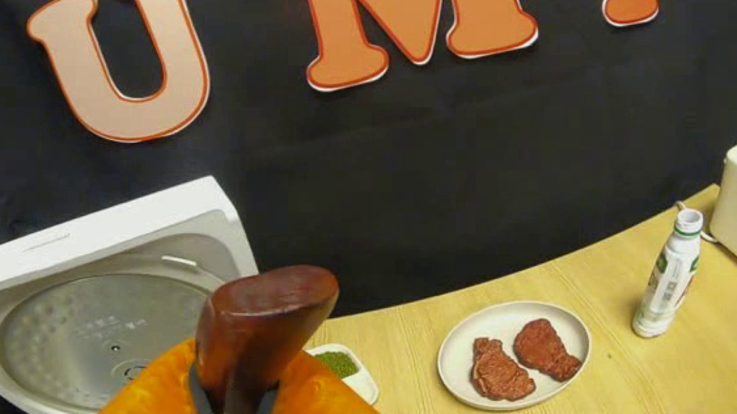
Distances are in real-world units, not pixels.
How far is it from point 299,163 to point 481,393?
1.508 ft

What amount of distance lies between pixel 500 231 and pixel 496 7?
0.409 m

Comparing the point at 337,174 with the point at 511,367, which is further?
the point at 337,174

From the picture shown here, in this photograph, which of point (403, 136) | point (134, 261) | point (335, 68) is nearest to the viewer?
point (134, 261)

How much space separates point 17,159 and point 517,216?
93.7cm

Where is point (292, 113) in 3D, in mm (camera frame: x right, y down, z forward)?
(-109, -155, 591)

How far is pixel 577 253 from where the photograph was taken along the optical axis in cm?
67.7

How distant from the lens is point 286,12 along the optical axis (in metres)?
0.512

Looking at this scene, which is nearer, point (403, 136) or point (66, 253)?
point (66, 253)

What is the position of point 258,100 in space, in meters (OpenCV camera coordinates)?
(-0.157, -0.176, 0.576)

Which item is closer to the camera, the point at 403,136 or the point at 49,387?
the point at 49,387

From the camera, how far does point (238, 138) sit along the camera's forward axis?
0.607 metres

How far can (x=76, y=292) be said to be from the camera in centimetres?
19.0

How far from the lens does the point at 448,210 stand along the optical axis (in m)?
0.689

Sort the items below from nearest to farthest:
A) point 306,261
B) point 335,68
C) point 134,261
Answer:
1. point 134,261
2. point 335,68
3. point 306,261

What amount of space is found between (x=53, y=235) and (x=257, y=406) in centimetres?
17.3

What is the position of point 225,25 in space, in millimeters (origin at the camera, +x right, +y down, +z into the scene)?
(-189, -289, 511)

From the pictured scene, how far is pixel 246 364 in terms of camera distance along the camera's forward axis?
9.3 centimetres

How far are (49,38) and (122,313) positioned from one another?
1.960ft

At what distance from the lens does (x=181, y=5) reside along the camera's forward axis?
48.4 cm

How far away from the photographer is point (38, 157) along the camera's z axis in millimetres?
599

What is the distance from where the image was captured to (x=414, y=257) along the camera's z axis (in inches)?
28.73

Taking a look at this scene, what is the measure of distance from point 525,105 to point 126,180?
690 millimetres
